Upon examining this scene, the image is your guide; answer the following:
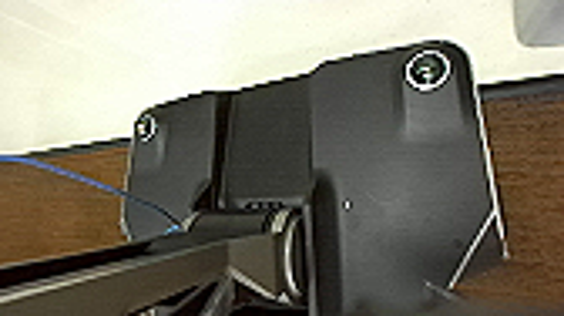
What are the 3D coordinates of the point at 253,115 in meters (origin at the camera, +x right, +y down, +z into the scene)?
(-0.053, -0.080, 0.580)

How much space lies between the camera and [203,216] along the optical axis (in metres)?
0.436

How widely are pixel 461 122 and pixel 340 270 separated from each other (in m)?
0.250

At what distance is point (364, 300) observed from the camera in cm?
39.3

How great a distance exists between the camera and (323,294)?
0.409m

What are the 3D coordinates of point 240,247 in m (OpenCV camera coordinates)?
(-0.043, 0.094, 0.318)

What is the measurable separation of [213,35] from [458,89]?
29.74 inches

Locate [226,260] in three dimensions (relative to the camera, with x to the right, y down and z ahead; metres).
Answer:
(-0.054, 0.101, 0.300)

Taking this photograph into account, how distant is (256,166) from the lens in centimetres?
54.2

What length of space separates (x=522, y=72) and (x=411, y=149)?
1.234 ft

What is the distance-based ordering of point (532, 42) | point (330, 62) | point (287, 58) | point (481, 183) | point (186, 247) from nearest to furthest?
point (186, 247), point (481, 183), point (330, 62), point (532, 42), point (287, 58)

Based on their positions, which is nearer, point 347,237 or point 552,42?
point 347,237

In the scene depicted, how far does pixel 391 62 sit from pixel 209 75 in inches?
24.70

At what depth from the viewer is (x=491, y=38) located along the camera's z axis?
0.624 meters

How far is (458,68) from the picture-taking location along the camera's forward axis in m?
0.404

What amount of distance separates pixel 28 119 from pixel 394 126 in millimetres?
1535

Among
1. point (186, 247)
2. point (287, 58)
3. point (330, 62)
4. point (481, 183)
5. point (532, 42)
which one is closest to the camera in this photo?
point (186, 247)

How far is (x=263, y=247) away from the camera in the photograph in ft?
1.128

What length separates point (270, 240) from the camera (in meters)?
0.353

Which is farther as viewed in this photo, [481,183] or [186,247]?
[481,183]

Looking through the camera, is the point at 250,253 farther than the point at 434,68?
No

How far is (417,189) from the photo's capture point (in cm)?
39.9

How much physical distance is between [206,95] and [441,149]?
0.417 meters
